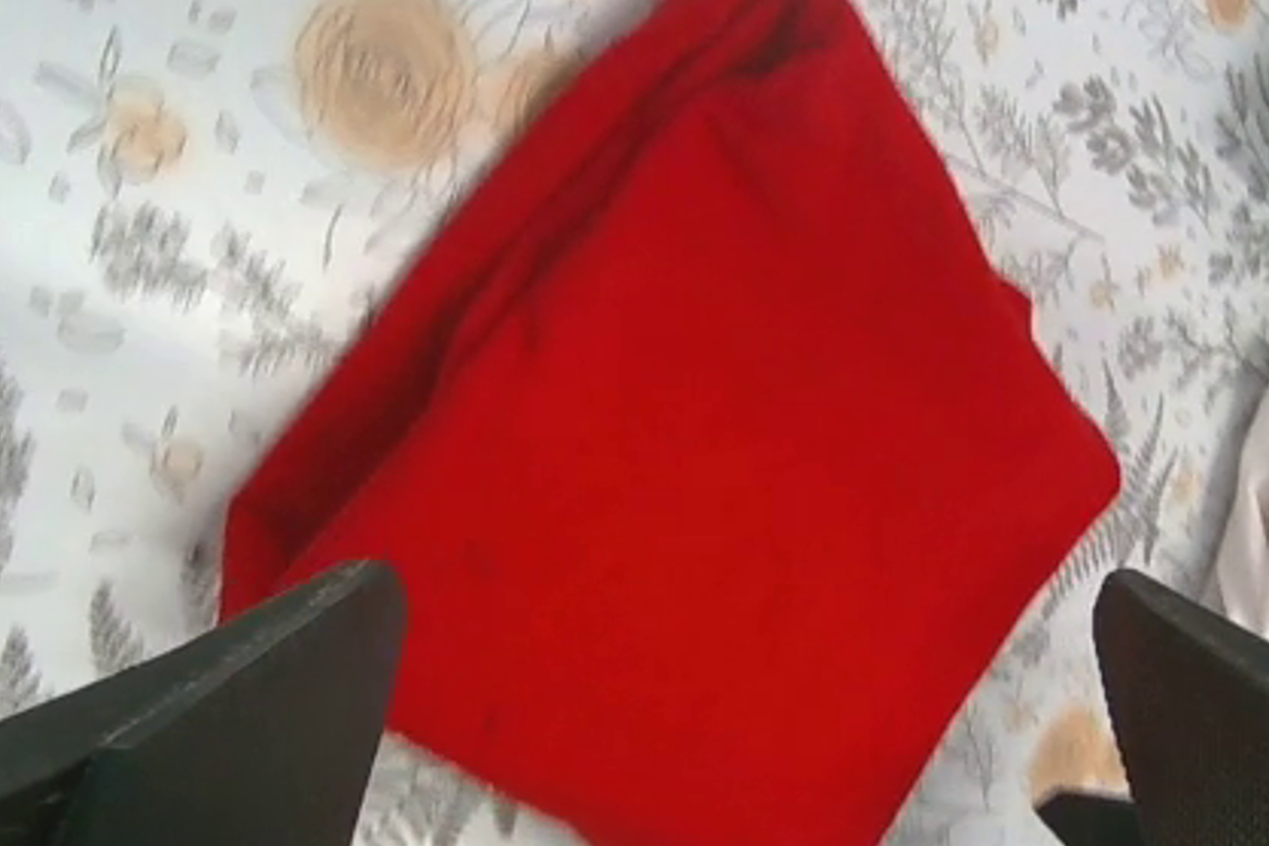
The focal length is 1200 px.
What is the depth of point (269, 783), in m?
0.111
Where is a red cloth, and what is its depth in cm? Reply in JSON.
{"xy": [707, 445], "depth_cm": 28.6}
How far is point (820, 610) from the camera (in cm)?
30.2
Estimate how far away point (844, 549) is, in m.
0.306
